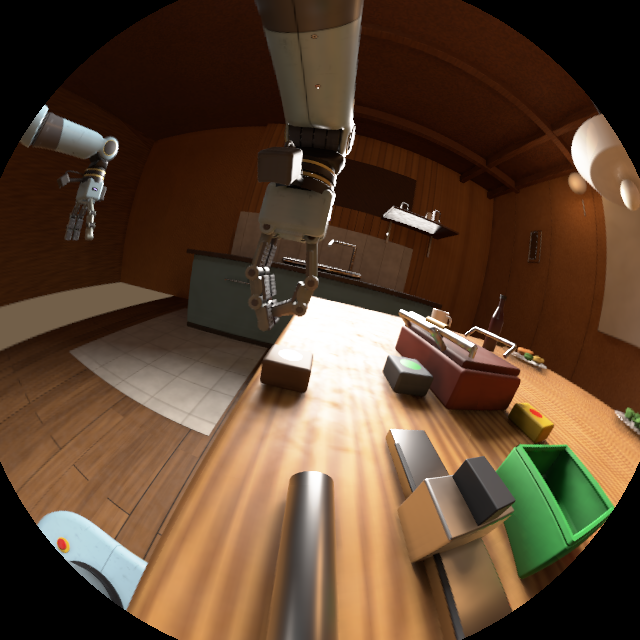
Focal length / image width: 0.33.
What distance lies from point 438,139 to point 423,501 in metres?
3.513

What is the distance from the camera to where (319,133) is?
6.15 inches

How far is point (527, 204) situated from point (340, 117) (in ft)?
13.323

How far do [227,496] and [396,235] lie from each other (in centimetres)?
340.1

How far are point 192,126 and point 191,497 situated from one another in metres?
5.070

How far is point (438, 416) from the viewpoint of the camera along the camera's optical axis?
0.635ft

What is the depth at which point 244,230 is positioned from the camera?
2846 mm

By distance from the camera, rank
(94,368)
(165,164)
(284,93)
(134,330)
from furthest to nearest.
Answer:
1. (165,164)
2. (134,330)
3. (94,368)
4. (284,93)

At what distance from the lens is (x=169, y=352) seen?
150.3cm

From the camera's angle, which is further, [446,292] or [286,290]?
[446,292]

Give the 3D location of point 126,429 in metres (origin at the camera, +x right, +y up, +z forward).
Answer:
(-0.993, -0.562, 0.648)

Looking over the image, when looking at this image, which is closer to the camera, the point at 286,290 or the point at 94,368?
the point at 94,368

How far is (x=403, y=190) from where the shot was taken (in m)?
2.747

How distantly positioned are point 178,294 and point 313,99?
411.9cm

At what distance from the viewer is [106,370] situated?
928 mm

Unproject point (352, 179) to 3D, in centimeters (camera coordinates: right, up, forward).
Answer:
(50.3, 217.3, 273.6)

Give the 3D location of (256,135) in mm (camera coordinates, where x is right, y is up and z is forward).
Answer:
(-1129, 3280, 2611)

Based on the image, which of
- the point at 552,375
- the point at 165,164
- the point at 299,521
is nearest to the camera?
the point at 299,521

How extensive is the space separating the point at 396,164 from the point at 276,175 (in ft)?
12.307

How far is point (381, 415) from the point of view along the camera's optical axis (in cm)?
18.5

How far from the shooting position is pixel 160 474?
21.25 inches

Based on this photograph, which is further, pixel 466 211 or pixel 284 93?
pixel 466 211

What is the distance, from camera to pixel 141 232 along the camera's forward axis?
9.797 feet
